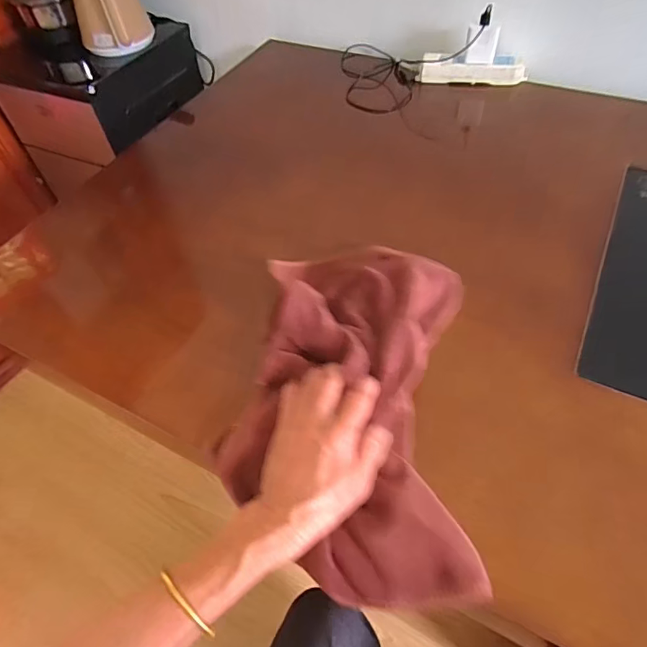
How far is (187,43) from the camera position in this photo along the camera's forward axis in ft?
3.562

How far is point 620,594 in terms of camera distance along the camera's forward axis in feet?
1.132

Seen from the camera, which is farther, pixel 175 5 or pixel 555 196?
pixel 175 5

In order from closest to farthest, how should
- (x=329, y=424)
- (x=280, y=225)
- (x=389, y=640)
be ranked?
(x=329, y=424), (x=280, y=225), (x=389, y=640)

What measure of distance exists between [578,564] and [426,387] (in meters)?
0.186

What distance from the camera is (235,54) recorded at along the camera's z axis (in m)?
1.115

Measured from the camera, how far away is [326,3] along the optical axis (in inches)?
40.02

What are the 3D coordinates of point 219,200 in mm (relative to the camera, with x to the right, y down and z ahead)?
(-143, -170, 645)

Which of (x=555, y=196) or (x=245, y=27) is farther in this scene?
(x=245, y=27)

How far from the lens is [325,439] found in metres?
0.369

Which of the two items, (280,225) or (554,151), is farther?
(554,151)

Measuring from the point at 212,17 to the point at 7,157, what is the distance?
0.616 metres

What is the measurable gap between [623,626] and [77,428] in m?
1.229

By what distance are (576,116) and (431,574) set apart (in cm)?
80.3

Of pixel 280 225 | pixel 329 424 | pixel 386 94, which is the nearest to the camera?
pixel 329 424

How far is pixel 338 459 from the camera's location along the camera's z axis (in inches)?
14.17

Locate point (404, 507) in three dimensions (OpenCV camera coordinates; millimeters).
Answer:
(63, 142, 361)

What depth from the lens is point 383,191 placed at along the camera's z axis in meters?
0.633

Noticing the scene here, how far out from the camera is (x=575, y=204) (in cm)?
53.5

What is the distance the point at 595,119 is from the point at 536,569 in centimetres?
76.6

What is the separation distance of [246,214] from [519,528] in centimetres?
48.5

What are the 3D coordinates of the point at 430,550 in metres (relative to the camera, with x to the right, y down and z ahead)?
(0.079, 0.167, 0.344)

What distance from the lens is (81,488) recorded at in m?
1.165
